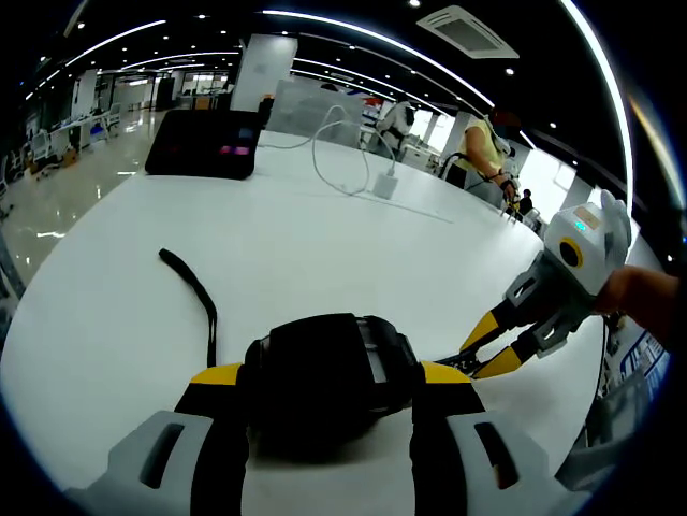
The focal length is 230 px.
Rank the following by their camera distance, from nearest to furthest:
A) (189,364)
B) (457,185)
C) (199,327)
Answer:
(189,364) → (199,327) → (457,185)

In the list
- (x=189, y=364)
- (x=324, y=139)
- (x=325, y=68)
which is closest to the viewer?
(x=189, y=364)

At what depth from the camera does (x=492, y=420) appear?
48 mm

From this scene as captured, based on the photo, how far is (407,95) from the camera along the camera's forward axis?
5.079m

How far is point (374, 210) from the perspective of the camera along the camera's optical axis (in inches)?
17.36

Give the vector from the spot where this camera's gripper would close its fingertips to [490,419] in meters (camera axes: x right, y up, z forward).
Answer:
(0.047, 0.007, -0.067)

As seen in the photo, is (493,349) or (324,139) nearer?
(493,349)

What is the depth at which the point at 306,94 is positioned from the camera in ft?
3.008

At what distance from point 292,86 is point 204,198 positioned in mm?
966

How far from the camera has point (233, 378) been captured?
82 millimetres

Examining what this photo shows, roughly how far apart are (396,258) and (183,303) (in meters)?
0.273

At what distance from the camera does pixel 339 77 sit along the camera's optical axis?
4.893 metres

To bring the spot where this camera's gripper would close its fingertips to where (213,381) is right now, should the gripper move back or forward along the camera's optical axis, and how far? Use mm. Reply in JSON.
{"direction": "back", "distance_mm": 37}

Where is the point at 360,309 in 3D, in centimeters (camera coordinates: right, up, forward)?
(2.3, -4.7, 22.6)

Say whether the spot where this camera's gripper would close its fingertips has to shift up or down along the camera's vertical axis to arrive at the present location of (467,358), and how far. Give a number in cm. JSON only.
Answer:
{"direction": "down", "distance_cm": 3.1}

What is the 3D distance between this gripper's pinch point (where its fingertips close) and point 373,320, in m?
0.037

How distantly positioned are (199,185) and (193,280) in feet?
0.806

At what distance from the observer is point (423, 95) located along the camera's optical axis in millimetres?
5001

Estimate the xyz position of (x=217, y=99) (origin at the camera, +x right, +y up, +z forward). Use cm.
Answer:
(-288.2, 390.8, 385.7)

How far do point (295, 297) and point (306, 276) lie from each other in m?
0.032

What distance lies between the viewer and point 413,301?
0.844 ft

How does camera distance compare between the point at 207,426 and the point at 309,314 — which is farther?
the point at 309,314

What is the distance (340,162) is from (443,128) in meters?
6.516

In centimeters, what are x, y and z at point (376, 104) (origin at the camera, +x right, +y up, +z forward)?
(110.1, 445.5, 527.2)

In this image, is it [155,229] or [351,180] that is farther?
[351,180]

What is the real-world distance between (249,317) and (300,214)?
0.201 m

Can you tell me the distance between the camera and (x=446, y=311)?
0.852 feet
